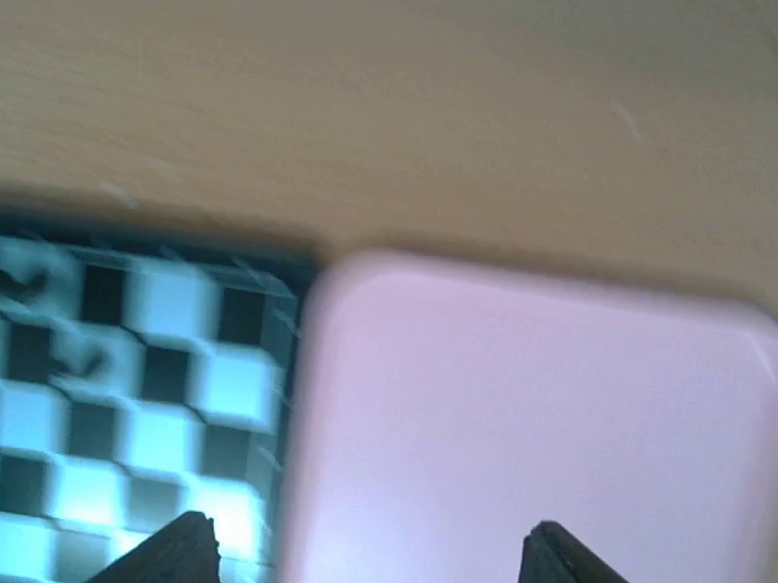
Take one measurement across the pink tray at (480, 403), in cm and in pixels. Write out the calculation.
Real span ≈ 23.7 cm
Edges: (289, 470), (774, 532)
Span in the image = √((774 − 289)² + (532 − 470)²) = 489 px
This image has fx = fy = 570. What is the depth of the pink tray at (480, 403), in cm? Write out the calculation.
Distance = focal length × real span / span in the image = 570 × 23.7 / 489 = 27.6 cm
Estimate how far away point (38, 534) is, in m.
0.267
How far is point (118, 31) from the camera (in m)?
0.249
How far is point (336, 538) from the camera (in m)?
0.278
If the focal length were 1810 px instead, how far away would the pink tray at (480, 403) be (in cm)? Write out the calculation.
Distance = focal length × real span / span in the image = 1810 × 23.7 / 489 = 87.7 cm
